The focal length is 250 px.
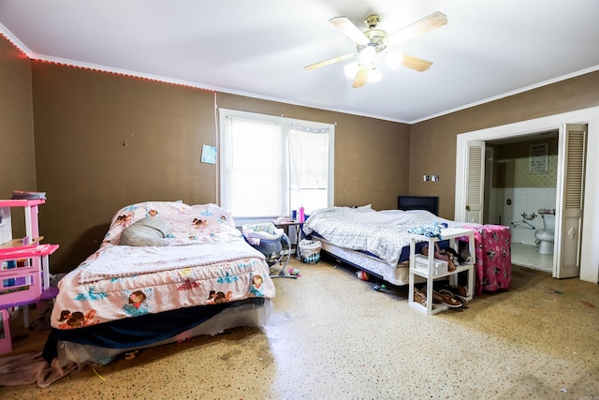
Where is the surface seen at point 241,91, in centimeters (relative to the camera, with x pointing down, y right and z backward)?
(-157, -83, -364)

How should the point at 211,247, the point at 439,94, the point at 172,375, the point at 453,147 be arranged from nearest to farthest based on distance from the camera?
the point at 172,375 → the point at 211,247 → the point at 439,94 → the point at 453,147

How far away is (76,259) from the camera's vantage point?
300cm

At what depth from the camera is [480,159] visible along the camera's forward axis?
415 centimetres

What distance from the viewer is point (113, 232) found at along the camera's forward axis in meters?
2.50

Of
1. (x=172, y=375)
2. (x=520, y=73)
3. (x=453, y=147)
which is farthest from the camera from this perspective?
(x=453, y=147)

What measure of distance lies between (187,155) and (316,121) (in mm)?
2114

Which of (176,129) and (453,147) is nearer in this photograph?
(176,129)

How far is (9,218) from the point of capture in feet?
6.95

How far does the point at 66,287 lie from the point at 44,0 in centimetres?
212

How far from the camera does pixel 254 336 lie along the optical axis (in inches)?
76.1

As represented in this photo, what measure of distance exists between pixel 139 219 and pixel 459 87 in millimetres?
4277

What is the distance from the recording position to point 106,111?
303 centimetres

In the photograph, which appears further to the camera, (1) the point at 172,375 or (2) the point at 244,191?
(2) the point at 244,191

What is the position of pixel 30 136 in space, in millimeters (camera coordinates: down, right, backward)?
(-685, -2895, -2715)

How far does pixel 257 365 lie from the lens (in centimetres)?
161

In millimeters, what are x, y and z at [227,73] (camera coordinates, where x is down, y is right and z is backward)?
(-1540, -873, -3076)

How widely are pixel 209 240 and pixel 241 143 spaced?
169 centimetres

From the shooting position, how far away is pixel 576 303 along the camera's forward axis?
2434 millimetres

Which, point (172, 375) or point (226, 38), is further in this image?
point (226, 38)

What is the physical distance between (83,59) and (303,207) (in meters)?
3.28

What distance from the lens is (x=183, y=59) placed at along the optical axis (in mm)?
2752

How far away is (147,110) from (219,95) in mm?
944
